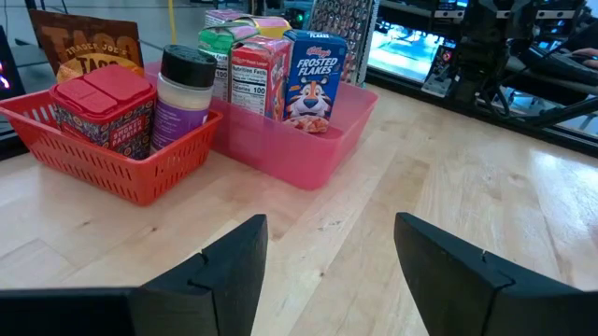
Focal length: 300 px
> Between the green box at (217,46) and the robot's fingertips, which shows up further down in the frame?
The robot's fingertips.
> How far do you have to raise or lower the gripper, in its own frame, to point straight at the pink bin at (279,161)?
40 millimetres down.
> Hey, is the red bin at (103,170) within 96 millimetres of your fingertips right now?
No.
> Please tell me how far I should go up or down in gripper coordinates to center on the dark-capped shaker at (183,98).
26 millimetres up.
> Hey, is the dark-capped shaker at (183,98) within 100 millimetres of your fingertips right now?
No.
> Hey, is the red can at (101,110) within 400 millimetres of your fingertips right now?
Yes.
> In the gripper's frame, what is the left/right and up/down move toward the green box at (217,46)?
95 millimetres left and 70 millimetres up.
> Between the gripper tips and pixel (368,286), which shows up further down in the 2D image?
Pixel (368,286).
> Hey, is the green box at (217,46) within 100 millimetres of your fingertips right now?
No.
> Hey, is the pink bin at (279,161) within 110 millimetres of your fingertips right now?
No.
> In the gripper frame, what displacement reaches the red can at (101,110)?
160 millimetres left, 22 millimetres up and 128 millimetres forward.
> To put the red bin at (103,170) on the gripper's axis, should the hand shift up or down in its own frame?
Down.
